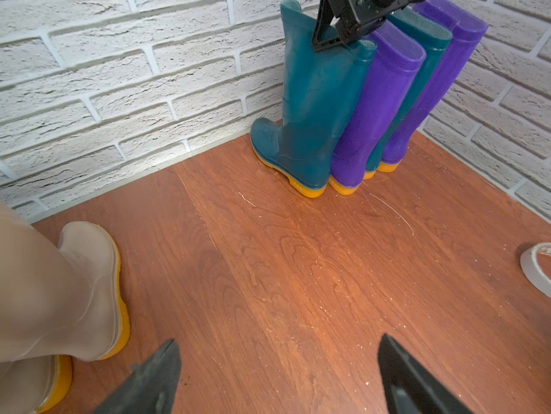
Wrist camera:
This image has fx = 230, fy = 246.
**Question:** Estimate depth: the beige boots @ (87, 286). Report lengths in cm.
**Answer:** 31.8 cm

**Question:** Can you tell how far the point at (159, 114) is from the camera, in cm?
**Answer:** 50.6 cm

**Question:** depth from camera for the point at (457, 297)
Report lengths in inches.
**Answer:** 14.9 in

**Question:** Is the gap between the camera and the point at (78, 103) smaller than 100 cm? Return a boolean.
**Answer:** true

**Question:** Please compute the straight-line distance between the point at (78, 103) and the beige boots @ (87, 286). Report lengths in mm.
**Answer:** 306 mm

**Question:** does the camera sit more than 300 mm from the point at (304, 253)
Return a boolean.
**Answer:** true

